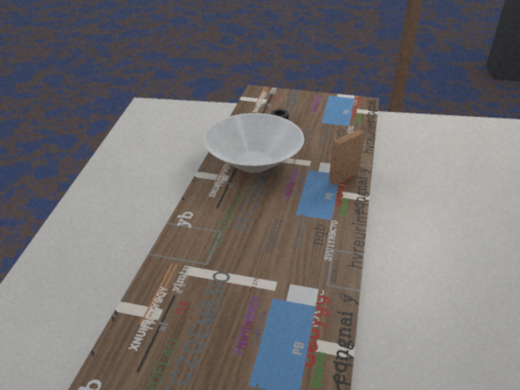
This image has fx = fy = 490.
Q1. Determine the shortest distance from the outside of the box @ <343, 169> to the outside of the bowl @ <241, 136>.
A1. roughly 4.0 cm

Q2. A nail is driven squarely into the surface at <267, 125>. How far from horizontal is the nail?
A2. roughly 46°

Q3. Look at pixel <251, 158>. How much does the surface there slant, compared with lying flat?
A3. roughly 0°

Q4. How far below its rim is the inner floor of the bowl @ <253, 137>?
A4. roughly 3.7 cm

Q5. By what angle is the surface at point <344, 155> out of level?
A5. roughly 90°

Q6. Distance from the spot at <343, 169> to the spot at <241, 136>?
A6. roughly 15.4 cm

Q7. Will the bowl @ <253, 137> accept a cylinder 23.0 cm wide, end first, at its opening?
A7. nope

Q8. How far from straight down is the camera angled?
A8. roughly 52°

